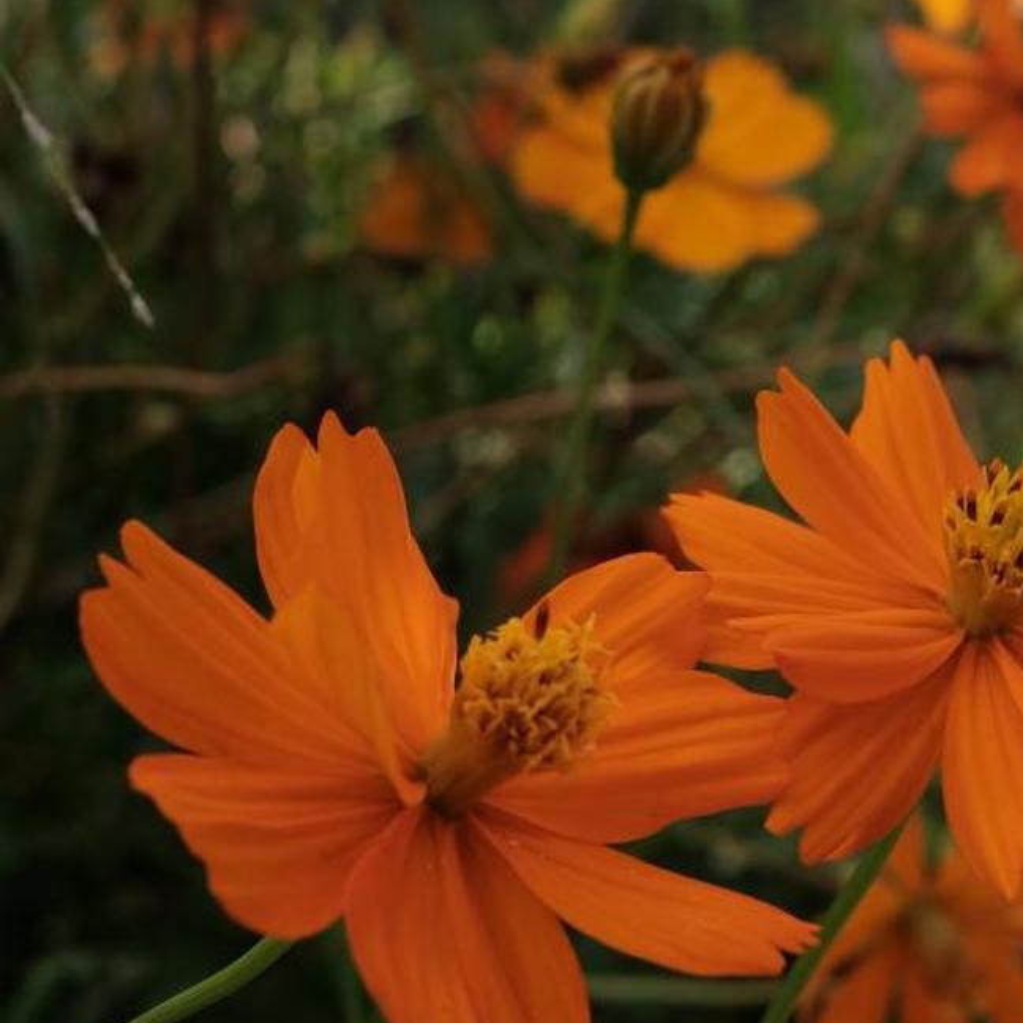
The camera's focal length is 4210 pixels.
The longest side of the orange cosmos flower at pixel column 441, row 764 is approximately 0.06 metres.
